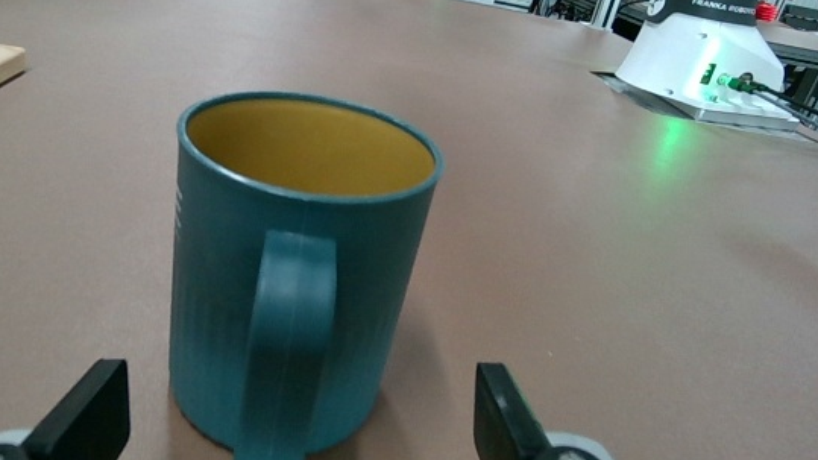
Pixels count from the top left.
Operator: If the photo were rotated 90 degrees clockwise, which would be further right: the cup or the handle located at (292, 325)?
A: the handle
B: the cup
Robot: B
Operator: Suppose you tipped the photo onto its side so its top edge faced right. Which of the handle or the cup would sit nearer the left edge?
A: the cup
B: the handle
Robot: B
